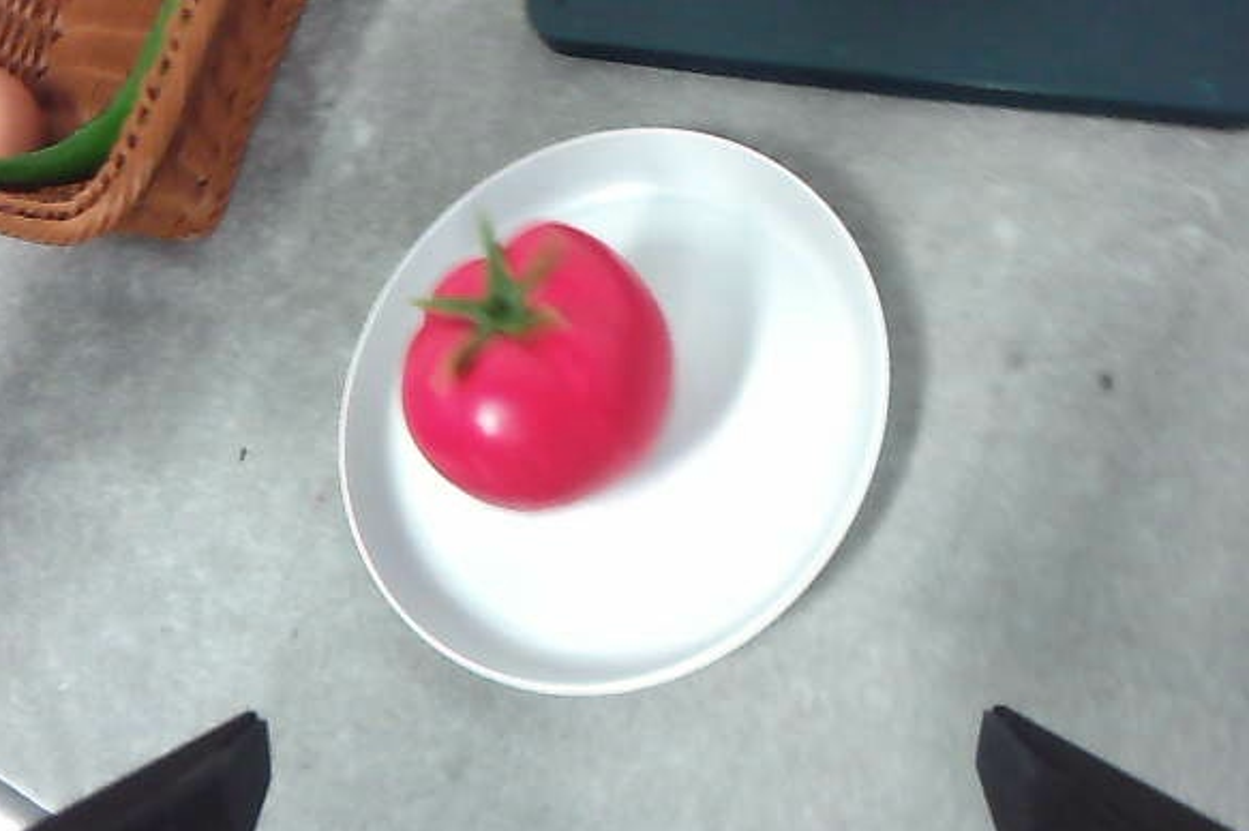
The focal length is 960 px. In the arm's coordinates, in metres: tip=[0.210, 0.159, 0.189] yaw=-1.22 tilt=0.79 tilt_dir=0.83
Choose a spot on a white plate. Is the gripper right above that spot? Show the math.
White plate: at (613, 592)
Going straight down, the gripper lands at: (870, 787)
Error right in the picture ≈ -0.074 m
Error up in the picture ≈ 0.058 m
Picture right, in the arm's axes = (cos(yaw), sin(yaw)) = (cos(-1.22), sin(-1.22)) = (0.344, -0.939)
Picture up, in the arm's axes = (-sin(yaw), cos(yaw)) = (0.939, 0.344)
Move = error right × picture right + error up × picture up = -0.074 × (0.344, -0.939) + 0.058 × (0.939, 0.344) = (0.029, 0.089) m
Target = tip + move = (0.210, 0.159) + (0.029, 0.089) = (0.239, 0.248) m
Distance to move = √(0.029² + 0.089²) = 0.094 m
Lined up (within 0.02 m)? 0.094 ≥ 0.02, so no
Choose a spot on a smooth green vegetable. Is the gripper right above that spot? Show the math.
Smooth green vegetable: at (71, 159)
Going straight down, the gripper lands at: (870, 787)
Error right in the picture ≈ -0.280 m
Error up in the picture ≈ 0.235 m
Picture right, in the arm's axes = (cos(yaw), sin(yaw)) = (cos(-1.22), sin(-1.22)) = (0.344, -0.939)
Picture up, in the arm's axes = (-sin(yaw), cos(yaw)) = (0.939, 0.344)
Move = error right × picture right + error up × picture up = -0.280 × (0.344, -0.939) + 0.235 × (0.939, 0.344) = (0.124, 0.344) m
Target = tip + move = (0.210, 0.159) + (0.124, 0.344) = (0.334, 0.503) m
Distance to move = √(0.124² + 0.344²) = 0.366 m
Lined up (within 0.02 m)? 0.366 ≥ 0.02, so no
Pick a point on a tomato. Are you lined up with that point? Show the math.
Tomato: at (536, 378)
Going straight down, the gripper lands at: (870, 787)
Error right in the picture ≈ -0.065 m
Error up in the picture ≈ 0.099 m
Picture right, in the arm's axes = (cos(yaw), sin(yaw)) = (cos(-1.22), sin(-1.22)) = (0.344, -0.939)
Picture up, in the arm's axes = (-sin(yaw), cos(yaw)) = (0.939, 0.344)
Move = error right × picture right + error up × picture up = -0.065 × (0.344, -0.939) + 0.099 × (0.939, 0.344) = (0.071, 0.095) m
Target = tip + move = (0.210, 0.159) + (0.071, 0.095) = (0.281, 0.254) m
Distance to move = √(0.071² + 0.095²) = 0.119 m
Lined up (within 0.02 m)? 0.119 ≥ 0.02, so no
